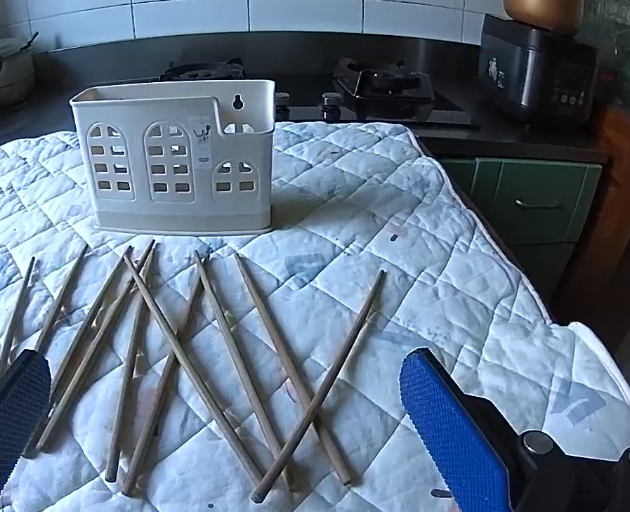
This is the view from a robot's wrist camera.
Looking at the holder near [174, 162] and the chopsticks near [195, 373], the one further back is the holder.
The distance separating the chopsticks near [195, 373] and the cloth near [364, 246] is roughly 0.219 metres.
From where the picture was taken, pixel [5, 8] is about 0.873 metres away.
Of pixel [223, 48] and pixel [140, 93], the one with the larger depth is pixel [223, 48].
The straight-line distance between pixel [581, 126] and pixel [140, 93] is 0.998 metres.
Out of pixel [293, 153] and the cloth near [364, 246], the one further from the camera is pixel [293, 153].
